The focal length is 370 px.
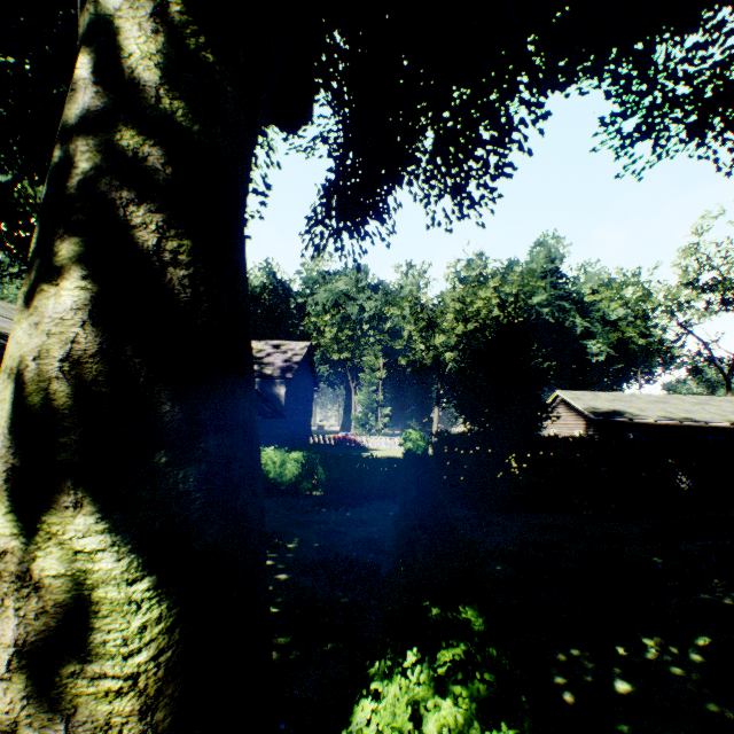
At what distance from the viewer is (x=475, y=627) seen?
3629 millimetres

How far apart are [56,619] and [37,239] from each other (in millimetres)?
2111

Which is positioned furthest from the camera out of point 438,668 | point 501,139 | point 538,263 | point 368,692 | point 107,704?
point 538,263

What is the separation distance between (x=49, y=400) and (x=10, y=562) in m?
0.78

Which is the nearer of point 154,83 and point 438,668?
point 154,83

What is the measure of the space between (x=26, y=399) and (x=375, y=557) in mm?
9263

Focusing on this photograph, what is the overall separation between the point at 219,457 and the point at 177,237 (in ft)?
4.43

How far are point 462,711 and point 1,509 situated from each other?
294 centimetres

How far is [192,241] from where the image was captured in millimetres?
2271

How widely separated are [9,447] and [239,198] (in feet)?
6.79

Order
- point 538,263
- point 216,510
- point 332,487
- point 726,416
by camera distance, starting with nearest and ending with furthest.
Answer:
point 216,510
point 332,487
point 726,416
point 538,263

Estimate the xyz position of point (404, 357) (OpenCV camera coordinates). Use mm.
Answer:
(4247, -1111, 41812)

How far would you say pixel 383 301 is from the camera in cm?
7450

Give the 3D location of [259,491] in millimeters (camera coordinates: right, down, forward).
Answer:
(-794, 922, 2719)

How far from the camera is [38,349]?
1.97m

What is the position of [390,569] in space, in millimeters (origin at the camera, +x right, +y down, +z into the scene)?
(570, 4908, 8898)

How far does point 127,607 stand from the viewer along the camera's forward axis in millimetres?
1702

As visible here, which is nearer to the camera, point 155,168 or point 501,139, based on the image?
point 155,168

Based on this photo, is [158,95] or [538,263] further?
[538,263]

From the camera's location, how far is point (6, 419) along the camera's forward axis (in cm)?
199

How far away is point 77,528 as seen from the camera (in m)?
1.77

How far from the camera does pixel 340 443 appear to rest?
46.9 meters

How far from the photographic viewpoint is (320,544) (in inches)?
410
